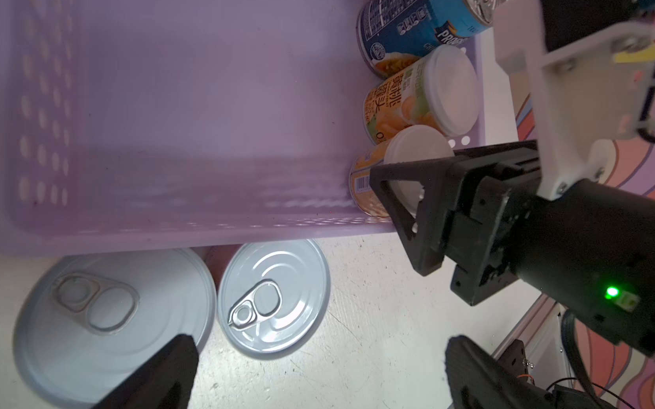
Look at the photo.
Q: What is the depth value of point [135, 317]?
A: 4.8 in
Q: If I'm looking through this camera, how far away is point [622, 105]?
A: 4.6 in
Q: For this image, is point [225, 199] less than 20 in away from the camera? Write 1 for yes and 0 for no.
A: 1
